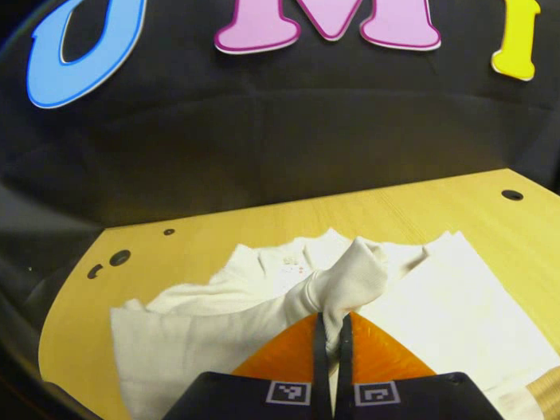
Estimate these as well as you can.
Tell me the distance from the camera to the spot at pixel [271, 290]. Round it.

29 cm

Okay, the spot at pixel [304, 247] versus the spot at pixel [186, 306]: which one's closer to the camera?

the spot at pixel [186, 306]

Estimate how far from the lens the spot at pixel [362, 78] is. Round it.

32 cm

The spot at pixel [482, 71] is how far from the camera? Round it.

29 cm

